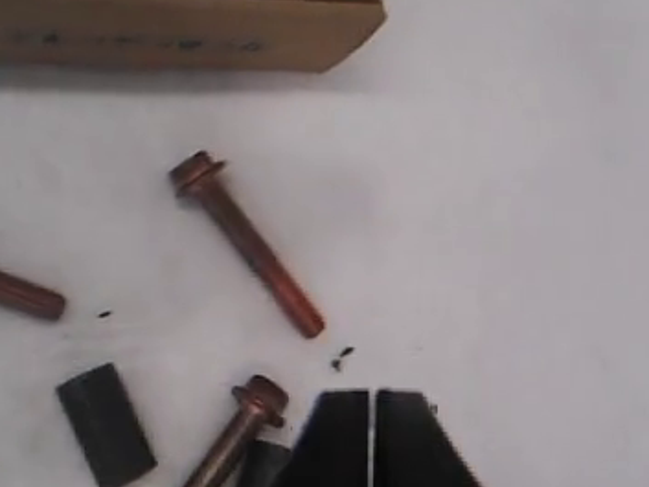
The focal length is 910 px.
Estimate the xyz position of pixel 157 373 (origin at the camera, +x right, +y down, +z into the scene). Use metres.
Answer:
(-0.053, 0.041, 0.293)

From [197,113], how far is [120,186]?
0.134 feet

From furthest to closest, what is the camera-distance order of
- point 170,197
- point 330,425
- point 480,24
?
1. point 480,24
2. point 170,197
3. point 330,425

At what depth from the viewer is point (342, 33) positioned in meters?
0.292

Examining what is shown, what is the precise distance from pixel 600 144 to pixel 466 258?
100 mm

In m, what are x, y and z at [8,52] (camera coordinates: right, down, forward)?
(-0.095, -0.058, 0.277)

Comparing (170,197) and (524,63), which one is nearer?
(170,197)

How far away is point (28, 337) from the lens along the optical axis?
279 millimetres

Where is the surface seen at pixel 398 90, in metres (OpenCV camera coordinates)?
(0.030, -0.062, 0.366)

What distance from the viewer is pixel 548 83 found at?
0.405 m

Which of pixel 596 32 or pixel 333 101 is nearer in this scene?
pixel 333 101

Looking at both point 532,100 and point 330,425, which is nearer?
point 330,425

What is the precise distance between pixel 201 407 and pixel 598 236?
0.193 meters

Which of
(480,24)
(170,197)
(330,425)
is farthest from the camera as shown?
(480,24)

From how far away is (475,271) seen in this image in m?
0.358

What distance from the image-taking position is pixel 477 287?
35.6cm

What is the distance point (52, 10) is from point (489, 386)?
20.5 centimetres

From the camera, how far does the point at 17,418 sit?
0.272 meters

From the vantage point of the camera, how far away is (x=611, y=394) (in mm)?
370

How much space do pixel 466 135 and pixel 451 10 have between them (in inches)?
2.32

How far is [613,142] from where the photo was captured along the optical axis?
412 millimetres

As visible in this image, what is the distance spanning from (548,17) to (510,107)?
0.190 feet

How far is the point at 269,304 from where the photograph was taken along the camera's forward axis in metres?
0.316
